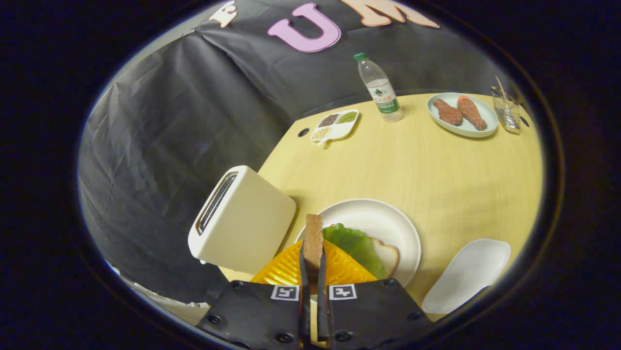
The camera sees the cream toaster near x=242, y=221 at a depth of 24 cm.
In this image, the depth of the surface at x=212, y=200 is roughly 27 cm.
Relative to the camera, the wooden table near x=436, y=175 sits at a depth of 22 cm.
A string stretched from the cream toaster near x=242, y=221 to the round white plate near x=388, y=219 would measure 23 cm.
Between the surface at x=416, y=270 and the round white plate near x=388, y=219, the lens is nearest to the surface at x=416, y=270.
